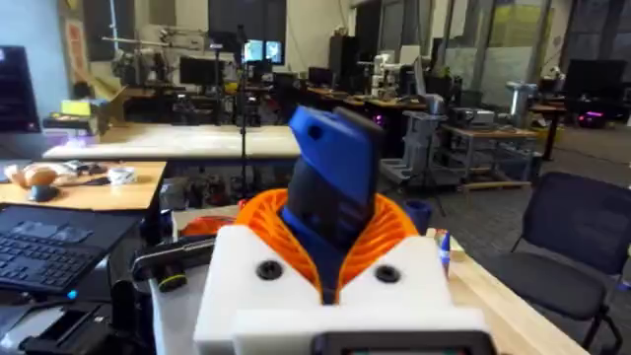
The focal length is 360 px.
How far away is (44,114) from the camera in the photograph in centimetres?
225.9

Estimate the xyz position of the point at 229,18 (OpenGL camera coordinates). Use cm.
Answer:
(-121.3, 206.6, -482.4)

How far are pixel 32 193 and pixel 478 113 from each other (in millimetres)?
4285

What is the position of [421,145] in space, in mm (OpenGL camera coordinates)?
(1162, 309, -4129)

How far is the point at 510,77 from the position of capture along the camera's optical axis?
17.165 feet

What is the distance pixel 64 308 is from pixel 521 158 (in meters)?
5.067

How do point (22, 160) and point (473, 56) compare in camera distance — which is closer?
point (22, 160)

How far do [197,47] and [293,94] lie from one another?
1.599 metres

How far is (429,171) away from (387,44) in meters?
2.655

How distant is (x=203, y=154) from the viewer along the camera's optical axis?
2.193 metres

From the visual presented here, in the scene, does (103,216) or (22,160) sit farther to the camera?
(22,160)

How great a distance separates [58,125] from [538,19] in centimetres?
564.7

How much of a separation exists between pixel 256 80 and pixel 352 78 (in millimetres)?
1452

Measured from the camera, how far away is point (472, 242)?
2.993 meters

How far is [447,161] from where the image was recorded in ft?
15.754

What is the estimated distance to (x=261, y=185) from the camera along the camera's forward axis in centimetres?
305.8

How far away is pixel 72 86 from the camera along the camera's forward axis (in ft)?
8.232

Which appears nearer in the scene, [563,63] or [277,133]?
[277,133]

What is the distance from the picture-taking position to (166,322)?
0.266 meters

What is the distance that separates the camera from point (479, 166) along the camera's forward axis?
15.348 feet

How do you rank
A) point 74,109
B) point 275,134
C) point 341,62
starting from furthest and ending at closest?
point 341,62 > point 275,134 > point 74,109

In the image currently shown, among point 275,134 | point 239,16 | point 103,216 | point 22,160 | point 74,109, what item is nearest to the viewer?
point 103,216

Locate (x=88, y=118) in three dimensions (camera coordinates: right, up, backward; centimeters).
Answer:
(-144.2, 33.4, -224.2)
